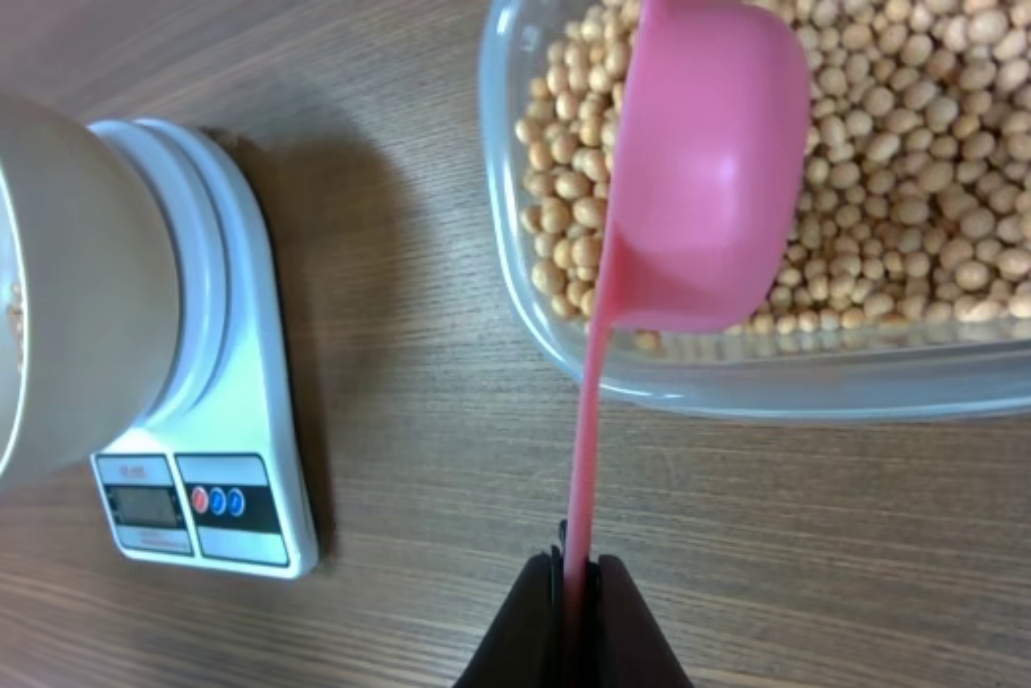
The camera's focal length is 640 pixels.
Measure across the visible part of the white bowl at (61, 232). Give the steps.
Actual size ≈ 13.1 cm
Edges: (66, 118), (66, 464)
Apparent size = 464 − 118 = 346 px
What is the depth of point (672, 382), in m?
0.139
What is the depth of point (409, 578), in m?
0.274
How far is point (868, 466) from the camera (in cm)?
18.7
